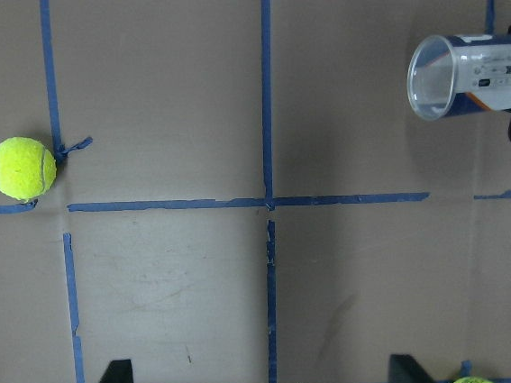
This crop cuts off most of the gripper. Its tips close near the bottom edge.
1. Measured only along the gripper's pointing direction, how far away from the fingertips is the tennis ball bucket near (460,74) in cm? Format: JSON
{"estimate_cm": 21.3}
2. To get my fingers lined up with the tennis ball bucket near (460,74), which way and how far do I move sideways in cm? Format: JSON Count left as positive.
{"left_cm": -18.9}
